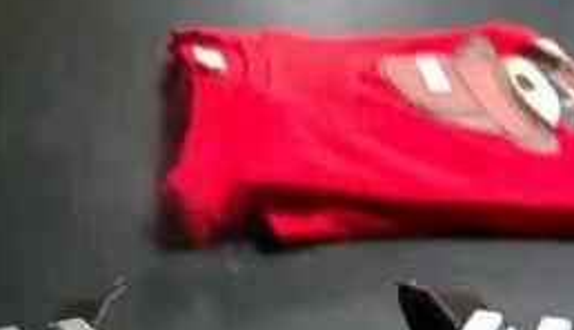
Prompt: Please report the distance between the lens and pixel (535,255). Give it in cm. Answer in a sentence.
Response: Pixel (535,255) lies at roughly 37.8cm from the camera.

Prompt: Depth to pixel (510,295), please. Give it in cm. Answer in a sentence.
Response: The camera sees pixel (510,295) at a depth of 35.2cm.

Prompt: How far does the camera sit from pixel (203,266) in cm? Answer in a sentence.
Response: From the viewpoint of this photo, pixel (203,266) is 34.6cm away.

